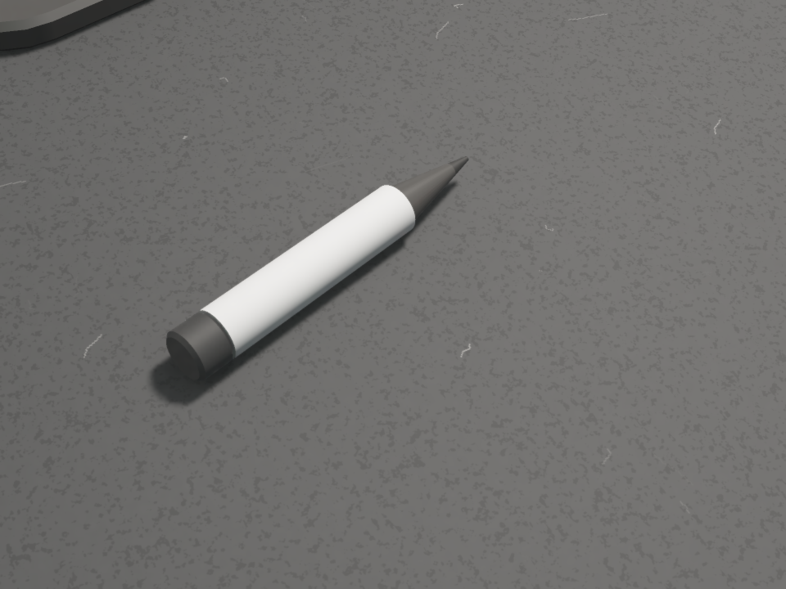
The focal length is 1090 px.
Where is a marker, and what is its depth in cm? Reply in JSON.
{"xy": [302, 274], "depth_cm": 25.5}
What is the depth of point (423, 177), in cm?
28.2
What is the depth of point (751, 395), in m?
0.26
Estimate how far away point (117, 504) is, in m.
0.23
